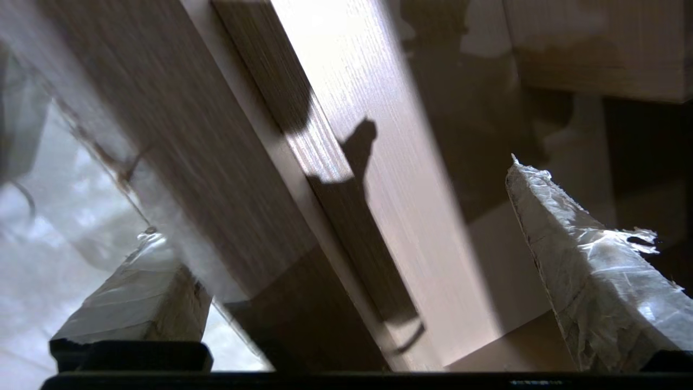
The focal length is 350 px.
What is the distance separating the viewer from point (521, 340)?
36.2cm

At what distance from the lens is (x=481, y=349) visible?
14.63 inches

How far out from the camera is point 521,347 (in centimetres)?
35.4
